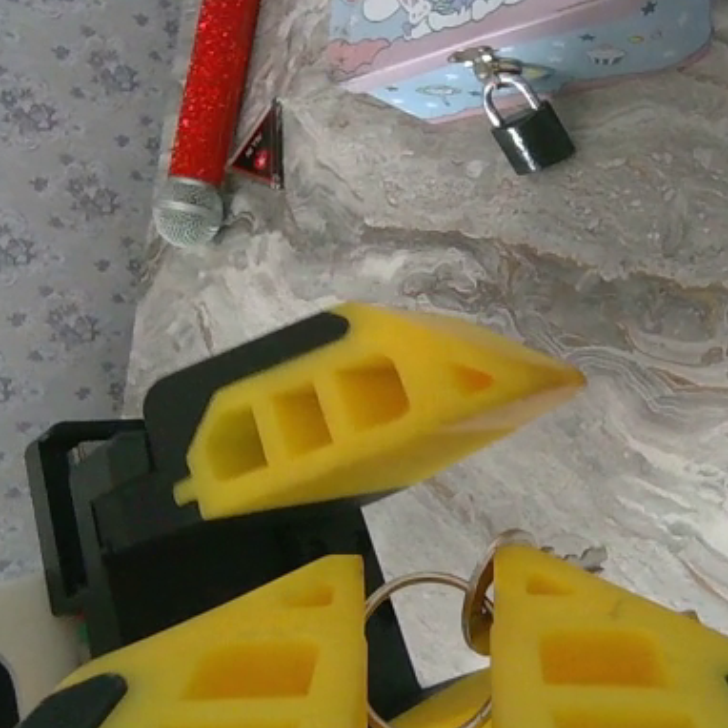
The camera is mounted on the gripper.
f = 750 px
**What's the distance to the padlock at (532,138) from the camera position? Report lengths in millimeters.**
355 mm.

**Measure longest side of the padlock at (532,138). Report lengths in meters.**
0.050 m.

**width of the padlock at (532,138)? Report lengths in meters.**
0.031 m.

